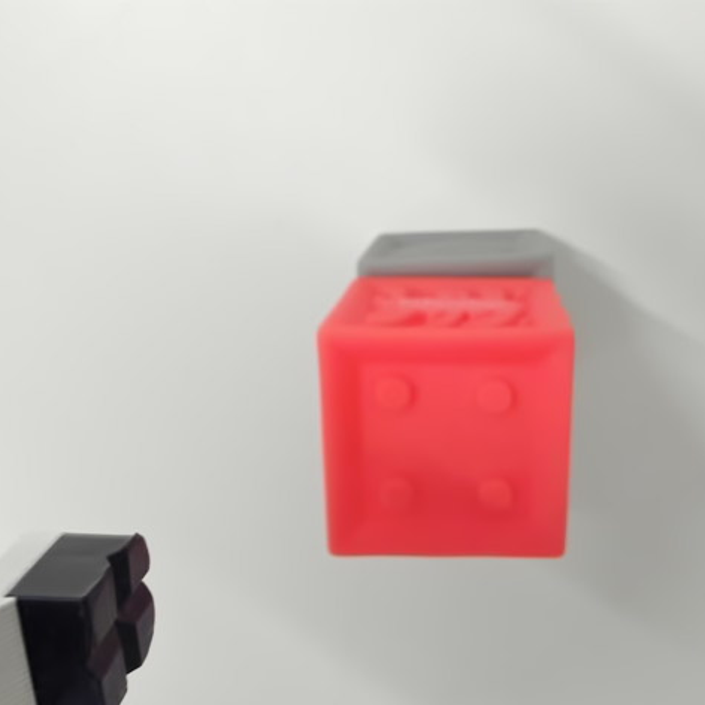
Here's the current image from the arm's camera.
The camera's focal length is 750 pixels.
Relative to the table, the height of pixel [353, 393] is 0.106 m.
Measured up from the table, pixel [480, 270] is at 0.050 m.
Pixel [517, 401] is 0.106 m above the table.
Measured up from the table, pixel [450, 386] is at 0.105 m.
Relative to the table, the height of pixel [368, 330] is 0.103 m.
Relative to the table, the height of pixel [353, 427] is 0.106 m.
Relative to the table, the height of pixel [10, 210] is 0.000 m.
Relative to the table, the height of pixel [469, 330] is 0.102 m.
